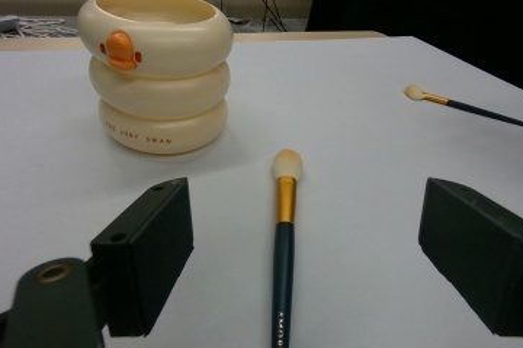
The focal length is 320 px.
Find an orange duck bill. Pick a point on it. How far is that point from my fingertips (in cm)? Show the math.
Where the fingertips would meet: pixel (308, 195), depth ≈ 11.4 cm
Orange duck bill: pixel (122, 48), depth ≈ 18.5 cm
Ahead = object depth − fingertip depth = 18.5 − 11.4 = 7.1 cm
Right of the fingertips ≈ -10.4 cm
Down from the fingertips ≈ -8.2 cm
Total distance = √(ahead² + right² + down²) = √(7.1² + (-10.4)² + (-8.2)²) = 15.0 cm
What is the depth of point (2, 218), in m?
0.185
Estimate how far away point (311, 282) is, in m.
0.190
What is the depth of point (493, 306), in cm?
7.2
